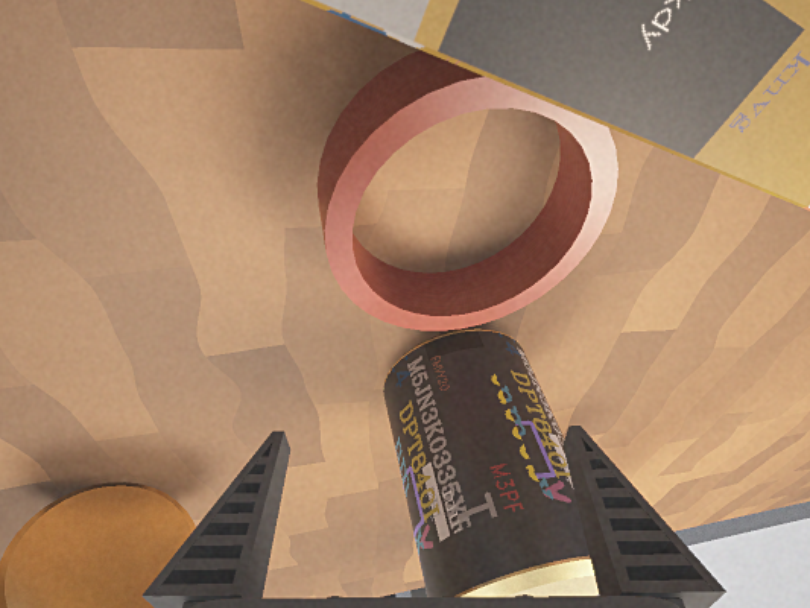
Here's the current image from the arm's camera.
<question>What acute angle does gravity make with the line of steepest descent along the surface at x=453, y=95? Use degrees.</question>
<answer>Around 89 deg</answer>
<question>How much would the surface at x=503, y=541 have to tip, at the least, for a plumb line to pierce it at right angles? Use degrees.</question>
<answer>Around 90 deg</answer>
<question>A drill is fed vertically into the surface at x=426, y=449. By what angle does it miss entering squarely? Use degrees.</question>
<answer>Around 90 deg</answer>
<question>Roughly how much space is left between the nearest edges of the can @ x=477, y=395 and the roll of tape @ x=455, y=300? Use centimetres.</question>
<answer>Around 2.6 cm</answer>
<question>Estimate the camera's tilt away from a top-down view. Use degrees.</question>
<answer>Around 47 deg</answer>
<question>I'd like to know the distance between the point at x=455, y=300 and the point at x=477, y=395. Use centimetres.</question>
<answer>Around 4.1 cm</answer>
